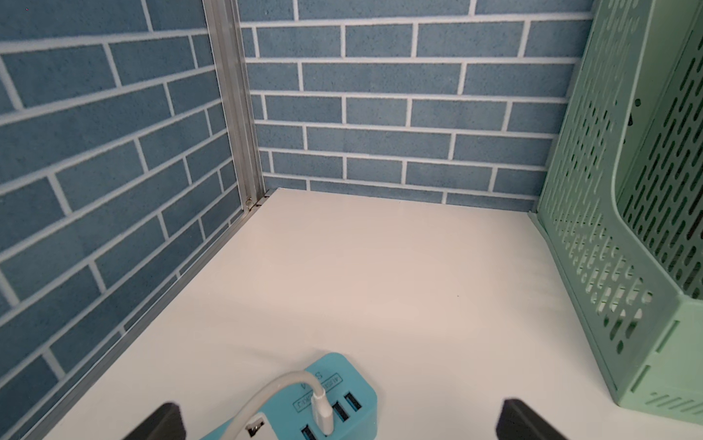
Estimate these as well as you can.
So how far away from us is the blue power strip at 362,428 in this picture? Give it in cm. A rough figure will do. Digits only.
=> 20
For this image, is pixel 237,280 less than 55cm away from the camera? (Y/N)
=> Y
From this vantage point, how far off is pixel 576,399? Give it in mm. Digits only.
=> 231
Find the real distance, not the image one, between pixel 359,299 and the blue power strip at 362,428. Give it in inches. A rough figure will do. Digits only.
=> 5
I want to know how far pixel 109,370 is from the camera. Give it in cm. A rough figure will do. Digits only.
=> 26
